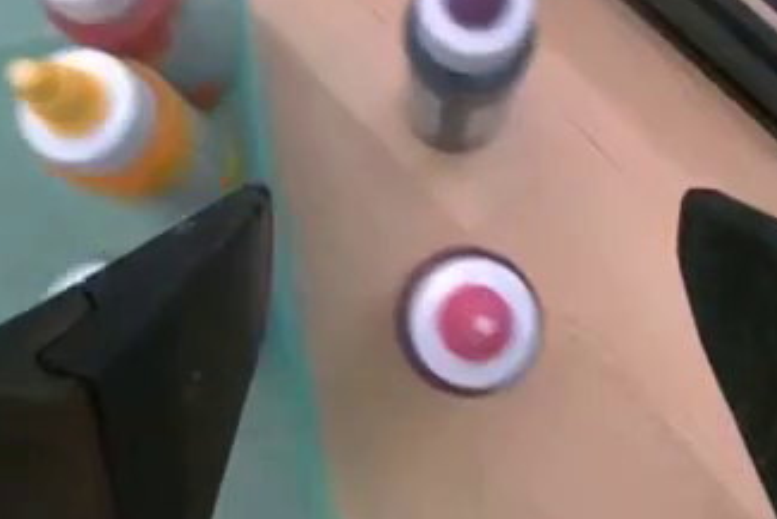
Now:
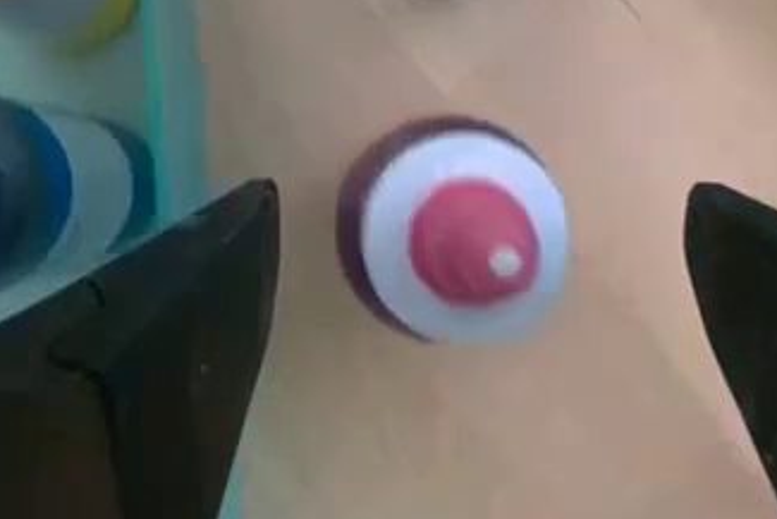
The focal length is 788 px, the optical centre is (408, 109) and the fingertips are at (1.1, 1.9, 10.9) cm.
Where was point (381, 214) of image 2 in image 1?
[427, 313]
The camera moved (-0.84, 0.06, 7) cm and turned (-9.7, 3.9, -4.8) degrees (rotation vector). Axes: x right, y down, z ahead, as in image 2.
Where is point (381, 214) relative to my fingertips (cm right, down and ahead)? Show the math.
Same point in image 1: (427, 313)
Lens distortion: small
Without the rotation = (427, 313) rotated by (9.7, -3.9, 4.8) degrees = (362, 174)
Parallax in y = 174 - 214 = -40 px
Pixels from centre = 174 - 109 = 65 px
Depth = (focal length · move down - pixels from centre · move ahead) / parallax = (788 · 0.06 - 65 · 7) / (-40) = (47.28 - 455) / (-40) = -407.72 / (-40) = 10.2 cm
Right of the camera = (x - centre x) · depth / focal length = (381 - 408) · 10.2 / 788 = -0.3 cm
Down from the camera = (y - centre y) · depth / focal length = (214 - 109) · 10.2 / 788 = 1.4 cm
Offset = (right, down, depth) - fingertips = (-0.3, 1.4, 10.2) - (1.1, 1.9, 10.9) = (-1.4, -0.5, -0.7) cm
If I closed now, would that point be between the fingertips? yes
